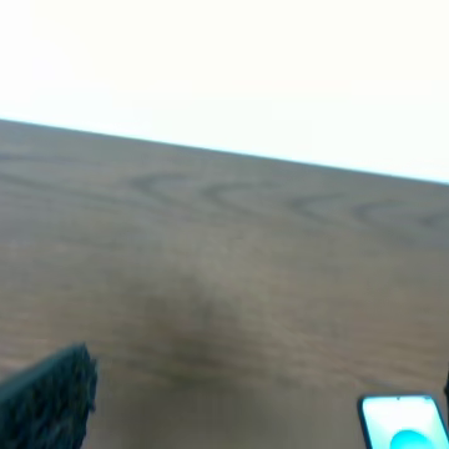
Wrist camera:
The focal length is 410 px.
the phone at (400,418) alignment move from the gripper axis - Right by 109mm / down by 231mm.
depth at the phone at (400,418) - 348mm.
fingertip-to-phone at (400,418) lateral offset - Right by 109mm.
